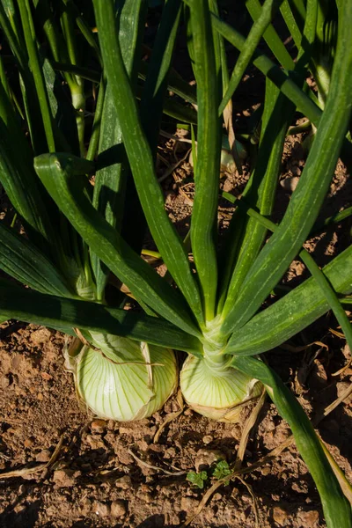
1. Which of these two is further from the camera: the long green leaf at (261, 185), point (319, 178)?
the long green leaf at (261, 185)
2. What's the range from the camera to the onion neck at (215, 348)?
76.4 cm
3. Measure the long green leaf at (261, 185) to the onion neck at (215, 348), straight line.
13.7 cm
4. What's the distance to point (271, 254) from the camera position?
66.3 cm
